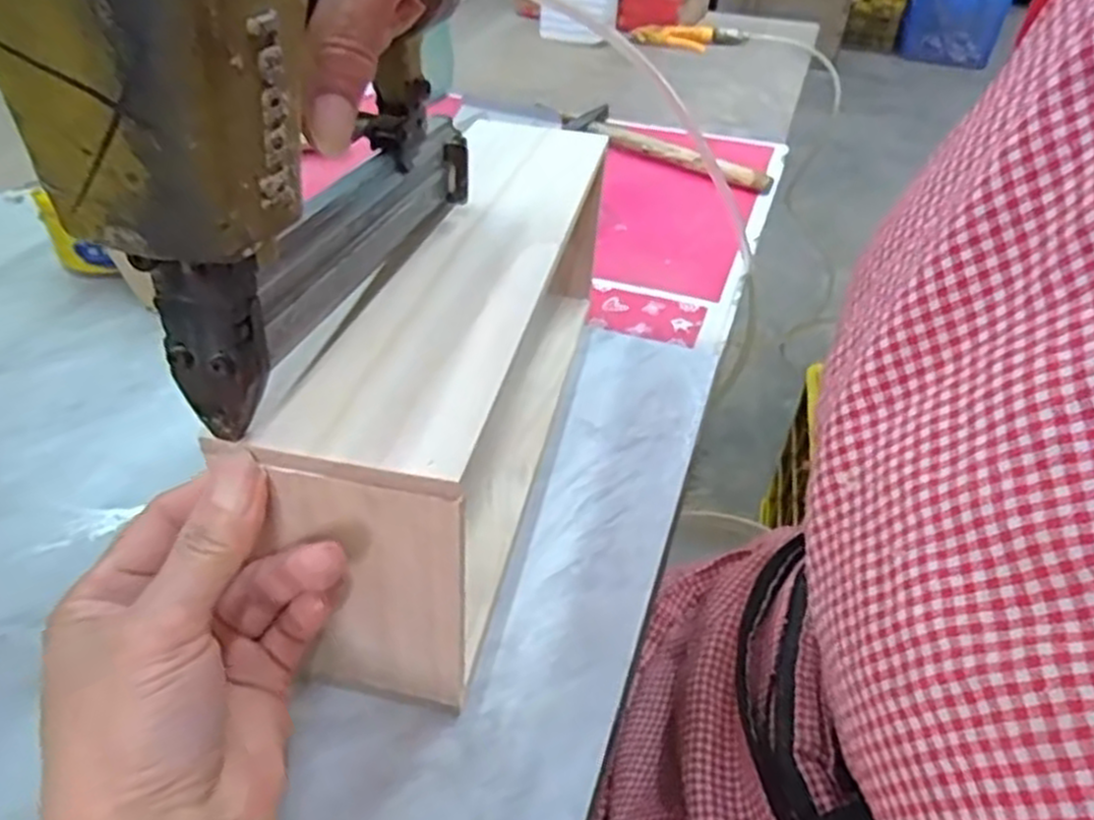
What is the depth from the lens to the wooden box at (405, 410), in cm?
40.8
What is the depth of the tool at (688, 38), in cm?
131.0
